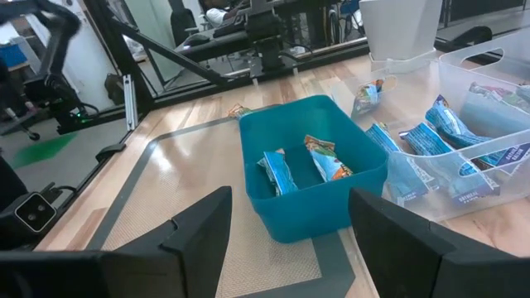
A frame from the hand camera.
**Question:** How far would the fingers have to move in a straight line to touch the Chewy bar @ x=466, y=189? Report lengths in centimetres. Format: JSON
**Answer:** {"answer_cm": 19.5}

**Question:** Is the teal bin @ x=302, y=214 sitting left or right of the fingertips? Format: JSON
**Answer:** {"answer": "right"}

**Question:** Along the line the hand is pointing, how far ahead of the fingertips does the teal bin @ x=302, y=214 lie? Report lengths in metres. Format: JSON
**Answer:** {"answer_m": 0.106}

